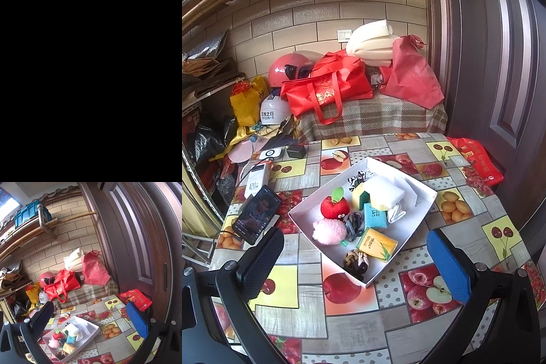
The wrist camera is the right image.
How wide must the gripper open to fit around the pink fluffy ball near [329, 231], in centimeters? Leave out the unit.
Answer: 7.5
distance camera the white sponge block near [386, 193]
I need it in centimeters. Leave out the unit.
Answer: 37.6
